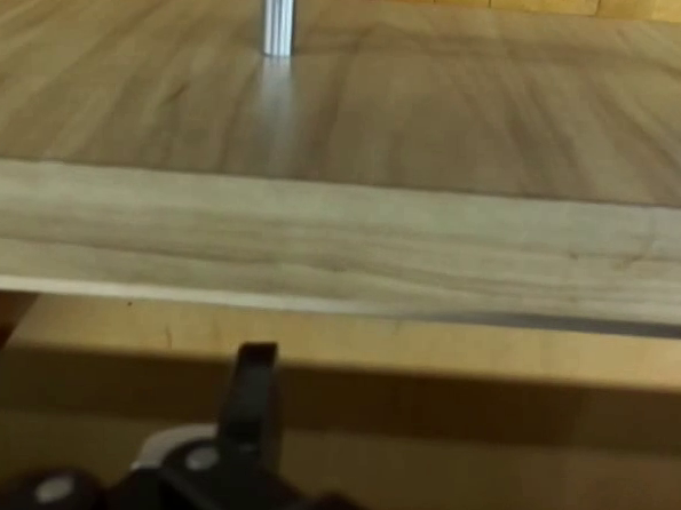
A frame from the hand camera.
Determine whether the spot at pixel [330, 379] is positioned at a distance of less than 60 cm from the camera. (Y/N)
Y.

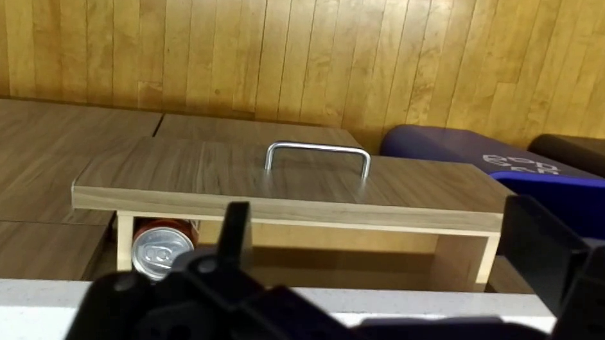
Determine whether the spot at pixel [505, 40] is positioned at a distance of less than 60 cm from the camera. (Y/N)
N.

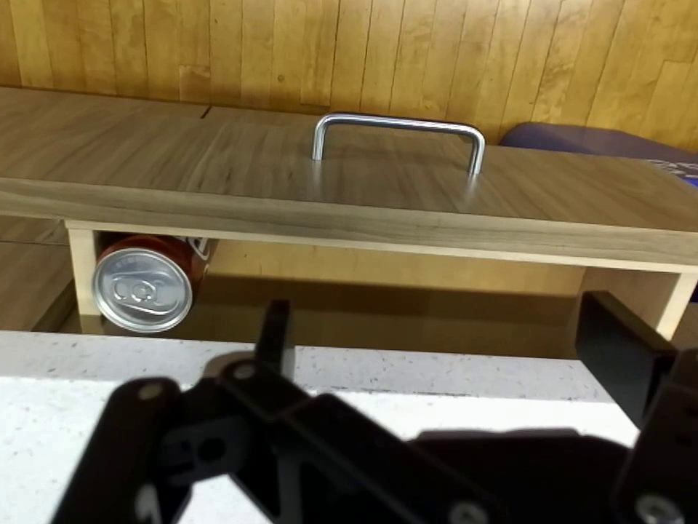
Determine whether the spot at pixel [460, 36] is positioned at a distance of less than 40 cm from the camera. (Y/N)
N.

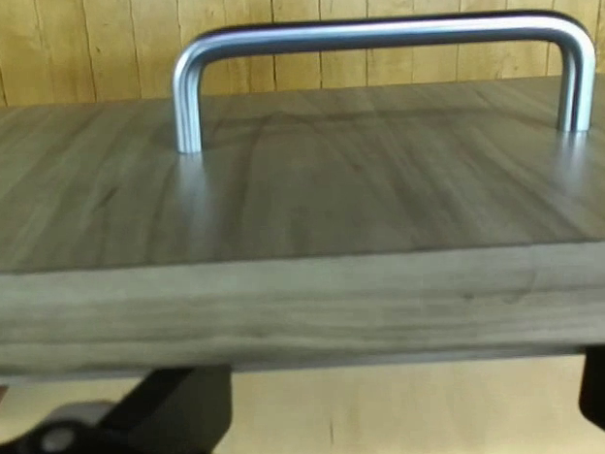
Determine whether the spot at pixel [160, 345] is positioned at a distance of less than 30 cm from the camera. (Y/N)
Y.

